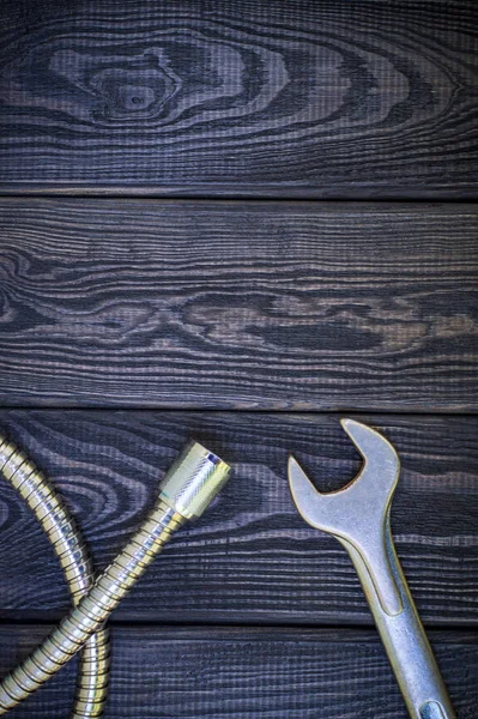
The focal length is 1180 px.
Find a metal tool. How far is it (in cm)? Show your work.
Pixel: (377, 563)
Endpoints: (342, 422), (430, 717)
Size in the image = sqrt((430 - 342)^2 + (717 - 422)^2) = 308 px
Real size ≈ 16.1 cm
Distance = focal length * real size / size in the image = 1180 * 16.1 / 308 = 61.7 cm
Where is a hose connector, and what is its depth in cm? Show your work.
Pixel: (193, 481)
Endpoints: (175, 511), (211, 452)
Size in the image = sqrt((211 - 175)^2 + (511 - 452)^2) = 69 px
Real size ≈ 3.5 cm
Distance = focal length * real size / size in the image = 1180 * 3.5 / 69 = 59.9 cm
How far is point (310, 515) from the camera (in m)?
0.623
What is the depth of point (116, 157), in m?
0.647
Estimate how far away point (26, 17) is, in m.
0.648
